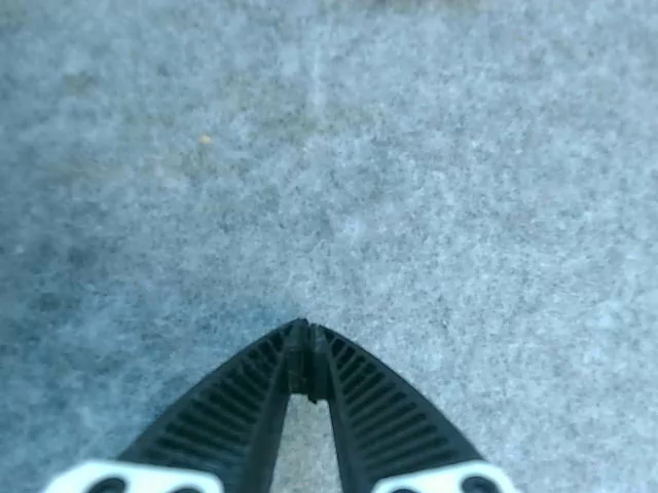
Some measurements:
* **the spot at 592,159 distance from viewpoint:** 141mm
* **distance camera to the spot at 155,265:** 124mm
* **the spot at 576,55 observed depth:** 141mm
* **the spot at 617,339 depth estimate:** 138mm
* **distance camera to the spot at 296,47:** 130mm
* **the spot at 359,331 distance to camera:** 130mm
